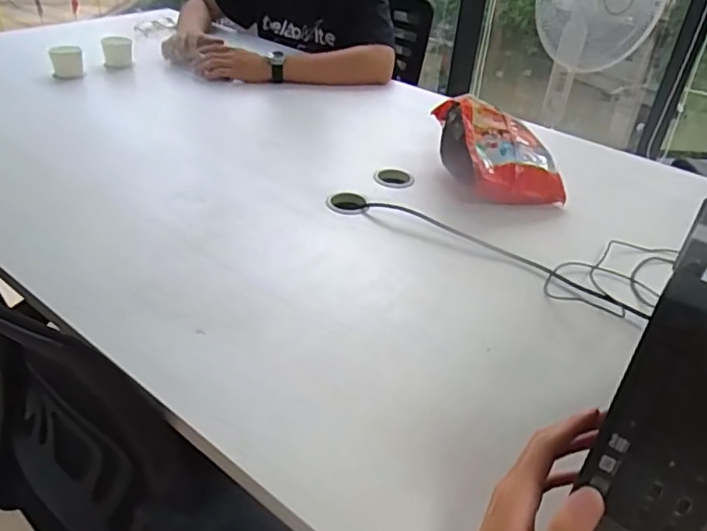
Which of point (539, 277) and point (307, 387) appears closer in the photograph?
point (307, 387)

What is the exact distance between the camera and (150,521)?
0.68m

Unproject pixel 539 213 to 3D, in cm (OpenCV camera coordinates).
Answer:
(30.7, -8.5, 96.5)

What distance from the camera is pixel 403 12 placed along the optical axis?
5.815 ft

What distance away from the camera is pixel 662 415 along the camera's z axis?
306 millimetres

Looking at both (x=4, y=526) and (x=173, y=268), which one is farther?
(x=4, y=526)

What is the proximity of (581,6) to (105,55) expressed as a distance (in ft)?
4.92

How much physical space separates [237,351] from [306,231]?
245mm

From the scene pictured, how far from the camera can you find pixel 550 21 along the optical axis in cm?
202.0

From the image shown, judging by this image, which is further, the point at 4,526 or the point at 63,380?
the point at 4,526

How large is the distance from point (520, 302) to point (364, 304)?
0.661ft

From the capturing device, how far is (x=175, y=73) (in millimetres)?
1427

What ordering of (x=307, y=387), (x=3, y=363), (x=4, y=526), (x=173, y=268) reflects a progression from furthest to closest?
(x=4, y=526) > (x=3, y=363) > (x=173, y=268) > (x=307, y=387)

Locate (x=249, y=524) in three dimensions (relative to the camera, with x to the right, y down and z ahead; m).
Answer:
(-0.128, 0.319, 0.723)

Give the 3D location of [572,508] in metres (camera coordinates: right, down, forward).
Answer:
(0.133, 0.147, 0.355)

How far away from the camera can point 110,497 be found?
29.19 inches

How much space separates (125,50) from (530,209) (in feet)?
3.53

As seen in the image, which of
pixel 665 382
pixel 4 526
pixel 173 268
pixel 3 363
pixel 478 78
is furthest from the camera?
pixel 478 78

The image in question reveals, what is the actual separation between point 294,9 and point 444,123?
2.790 ft

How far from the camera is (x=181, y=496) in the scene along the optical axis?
0.67 m

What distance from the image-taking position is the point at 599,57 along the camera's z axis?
6.539 feet

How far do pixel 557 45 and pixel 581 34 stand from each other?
0.08 m

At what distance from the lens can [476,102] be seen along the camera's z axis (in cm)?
99.1
